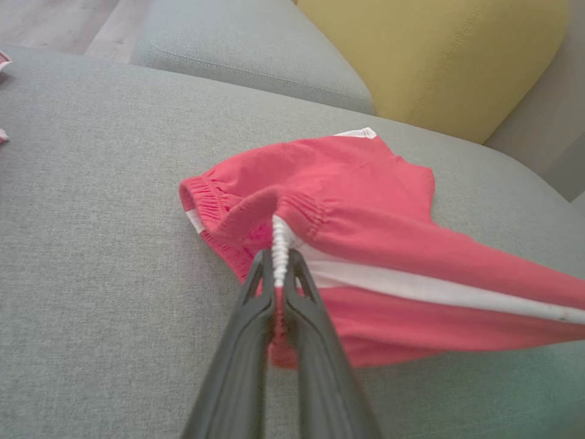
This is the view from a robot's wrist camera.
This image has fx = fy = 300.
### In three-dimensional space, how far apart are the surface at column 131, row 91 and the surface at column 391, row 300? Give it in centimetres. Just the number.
35.9

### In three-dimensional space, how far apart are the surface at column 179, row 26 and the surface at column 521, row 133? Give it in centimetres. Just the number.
86.7

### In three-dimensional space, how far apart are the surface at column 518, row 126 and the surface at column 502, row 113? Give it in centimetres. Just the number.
5.8

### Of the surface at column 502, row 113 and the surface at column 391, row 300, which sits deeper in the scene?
surface at column 502, row 113

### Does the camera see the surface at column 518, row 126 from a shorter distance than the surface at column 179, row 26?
Nope

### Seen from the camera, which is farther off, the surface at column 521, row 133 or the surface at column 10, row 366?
surface at column 521, row 133

